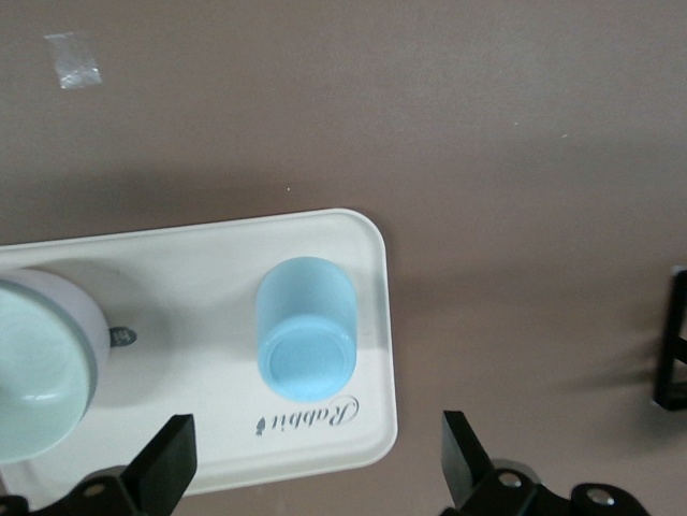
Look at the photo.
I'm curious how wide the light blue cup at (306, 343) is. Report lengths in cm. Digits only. 5.9
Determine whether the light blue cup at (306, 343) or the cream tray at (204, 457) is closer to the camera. light blue cup
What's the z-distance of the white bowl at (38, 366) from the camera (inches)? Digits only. 11.3
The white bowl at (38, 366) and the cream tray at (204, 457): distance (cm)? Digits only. 14.4
